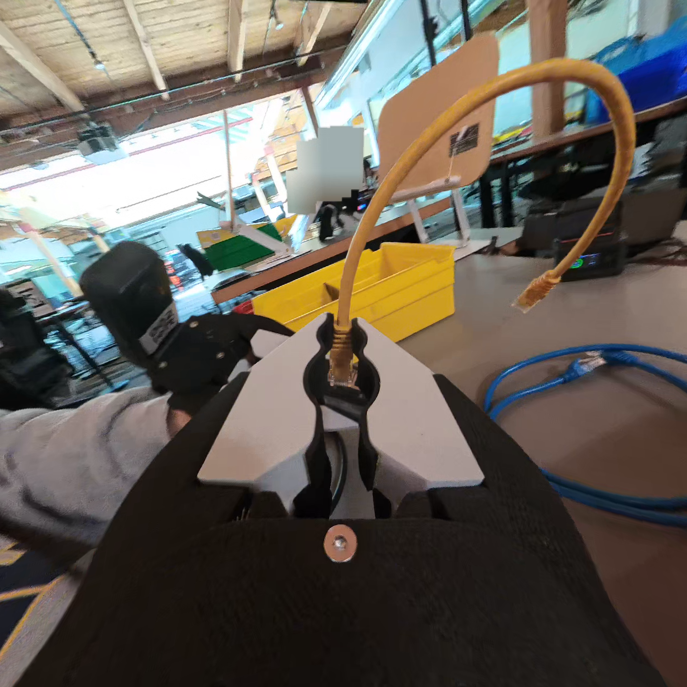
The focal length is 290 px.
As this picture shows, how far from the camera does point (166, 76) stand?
4778 millimetres

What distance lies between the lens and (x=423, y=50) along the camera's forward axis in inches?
176.76

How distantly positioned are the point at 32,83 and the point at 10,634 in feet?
20.782

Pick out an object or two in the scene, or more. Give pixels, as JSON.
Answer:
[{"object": "plank ceiling", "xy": [156, 40]}]

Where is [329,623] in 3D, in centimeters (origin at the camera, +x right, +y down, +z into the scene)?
(-0.2, 4.0, 4.1)

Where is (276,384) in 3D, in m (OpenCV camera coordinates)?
(-0.021, 0.013, 0.091)

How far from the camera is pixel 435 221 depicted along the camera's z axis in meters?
4.508

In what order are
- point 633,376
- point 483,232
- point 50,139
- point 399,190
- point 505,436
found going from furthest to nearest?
point 50,139, point 483,232, point 399,190, point 633,376, point 505,436

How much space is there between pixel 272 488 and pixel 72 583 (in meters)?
0.288

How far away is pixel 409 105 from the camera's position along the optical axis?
26.40 inches

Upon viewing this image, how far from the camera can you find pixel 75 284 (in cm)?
491.4

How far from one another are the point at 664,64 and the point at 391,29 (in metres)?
5.278

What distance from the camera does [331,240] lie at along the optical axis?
33.56 inches

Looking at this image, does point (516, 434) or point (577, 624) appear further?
point (516, 434)

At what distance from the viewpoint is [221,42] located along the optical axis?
4.462 metres

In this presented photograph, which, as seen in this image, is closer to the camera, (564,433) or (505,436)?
(505,436)

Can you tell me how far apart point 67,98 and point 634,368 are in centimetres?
638.9

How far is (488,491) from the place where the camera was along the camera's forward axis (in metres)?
0.062
